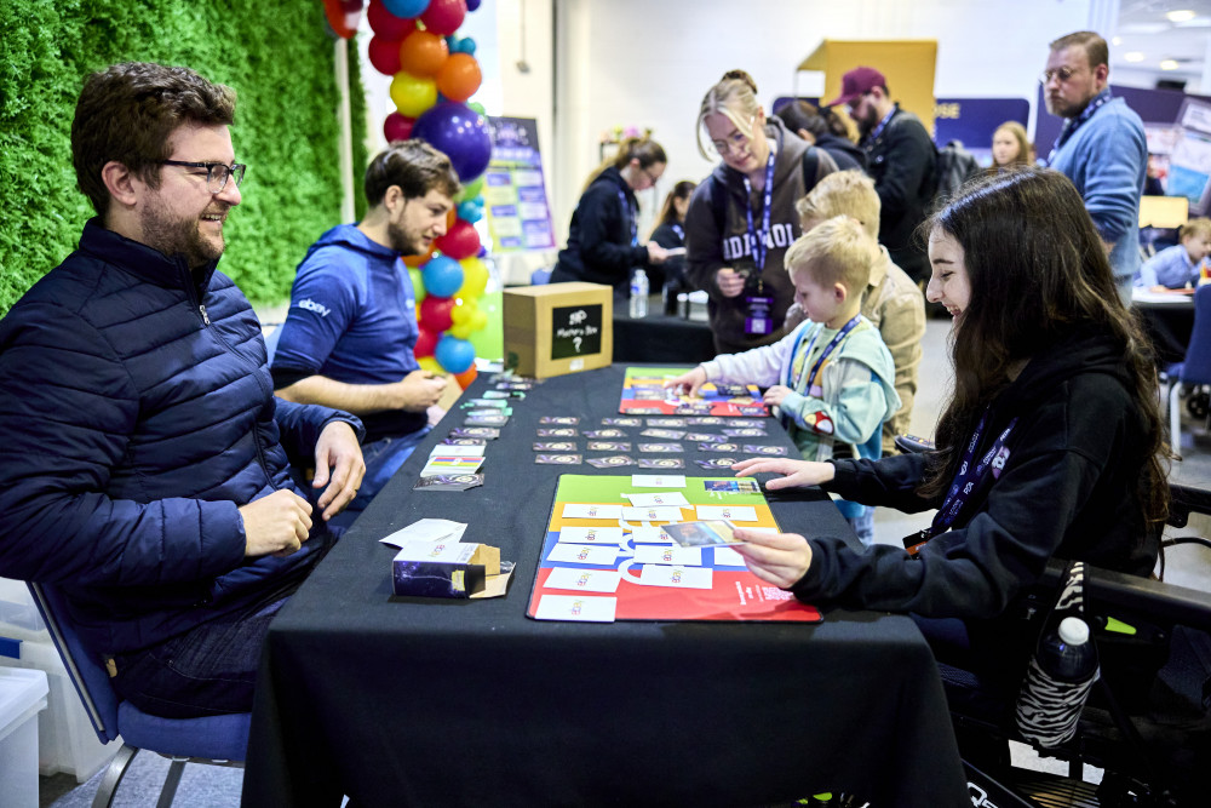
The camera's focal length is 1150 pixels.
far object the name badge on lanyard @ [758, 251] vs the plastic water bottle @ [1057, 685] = name badge on lanyard
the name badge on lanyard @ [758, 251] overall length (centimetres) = 49
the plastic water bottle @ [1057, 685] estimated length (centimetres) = 16
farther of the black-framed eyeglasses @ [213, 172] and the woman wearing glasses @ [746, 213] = woman wearing glasses
